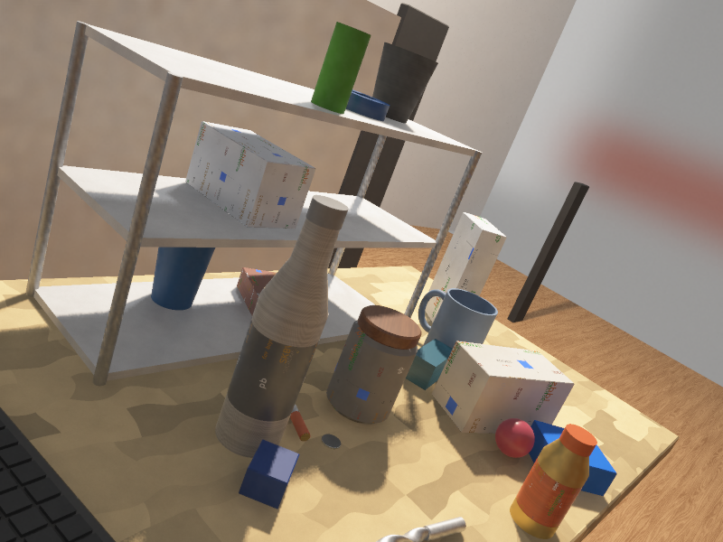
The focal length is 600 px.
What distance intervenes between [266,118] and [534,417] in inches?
27.78

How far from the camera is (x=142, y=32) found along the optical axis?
34.42 inches

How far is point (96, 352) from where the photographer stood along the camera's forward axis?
0.567 metres

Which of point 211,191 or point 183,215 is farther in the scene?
point 211,191

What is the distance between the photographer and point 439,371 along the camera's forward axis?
0.770 meters

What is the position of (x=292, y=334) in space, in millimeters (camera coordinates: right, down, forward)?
(-55, 51, 482)

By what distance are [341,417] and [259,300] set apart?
19.8 centimetres

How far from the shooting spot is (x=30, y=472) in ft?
1.333

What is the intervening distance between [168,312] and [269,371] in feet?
0.791

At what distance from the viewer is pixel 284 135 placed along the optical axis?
3.784 feet

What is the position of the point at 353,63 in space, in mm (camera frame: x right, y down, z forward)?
(-8, -205, 595)

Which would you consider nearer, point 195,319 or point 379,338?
point 379,338

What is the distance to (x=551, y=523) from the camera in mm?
557

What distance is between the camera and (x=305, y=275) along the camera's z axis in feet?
1.566

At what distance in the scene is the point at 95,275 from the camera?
1.013 metres

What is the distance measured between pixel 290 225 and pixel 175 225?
0.469 ft

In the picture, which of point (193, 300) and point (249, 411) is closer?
point (249, 411)
